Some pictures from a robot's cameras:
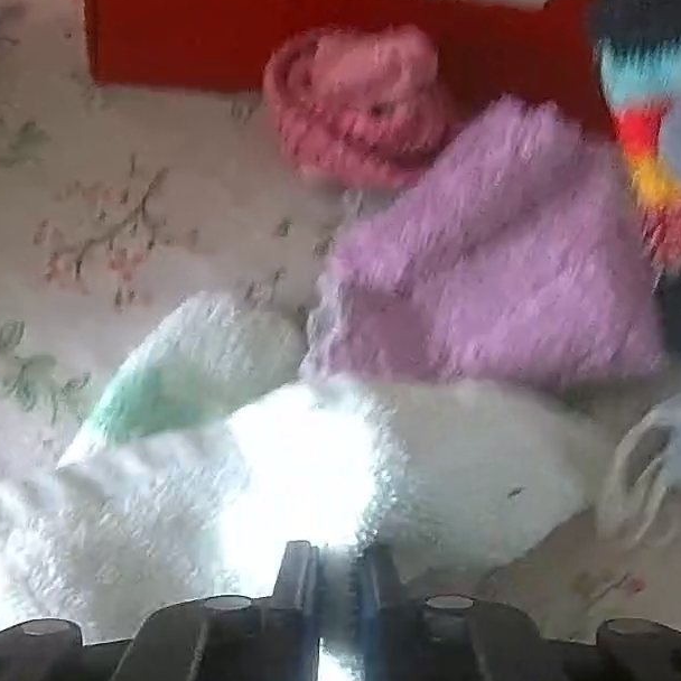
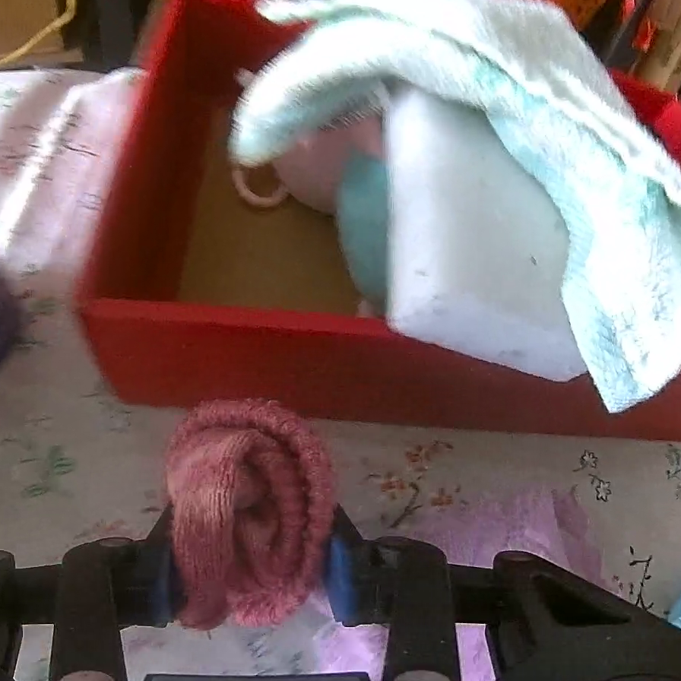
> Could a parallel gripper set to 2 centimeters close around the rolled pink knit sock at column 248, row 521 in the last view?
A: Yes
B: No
B: No
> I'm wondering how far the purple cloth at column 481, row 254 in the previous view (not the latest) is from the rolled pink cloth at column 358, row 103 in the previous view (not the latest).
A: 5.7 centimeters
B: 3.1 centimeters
A: 5.7 centimeters
